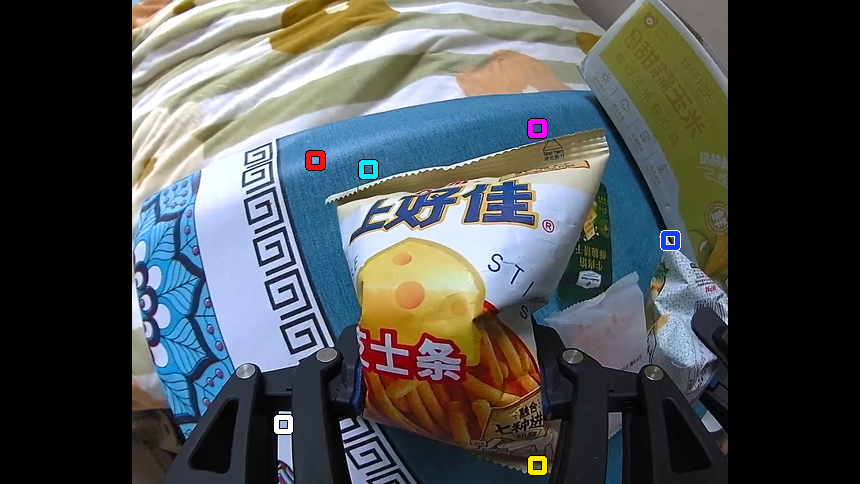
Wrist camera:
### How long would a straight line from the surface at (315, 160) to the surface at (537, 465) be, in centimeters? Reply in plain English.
About 18cm, straight-line.

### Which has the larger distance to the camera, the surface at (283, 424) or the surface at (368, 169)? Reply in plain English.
Probably the surface at (368, 169).

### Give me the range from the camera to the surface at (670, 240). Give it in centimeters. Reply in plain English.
Depth: 19cm.

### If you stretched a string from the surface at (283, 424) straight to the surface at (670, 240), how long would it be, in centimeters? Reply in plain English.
Straight line: 31cm.

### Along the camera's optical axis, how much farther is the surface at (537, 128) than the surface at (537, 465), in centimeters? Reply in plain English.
Roughly 10cm farther from the camera.

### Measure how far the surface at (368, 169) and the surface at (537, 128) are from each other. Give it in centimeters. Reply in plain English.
About 12cm.

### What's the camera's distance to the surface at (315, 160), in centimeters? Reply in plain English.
Around 15cm.

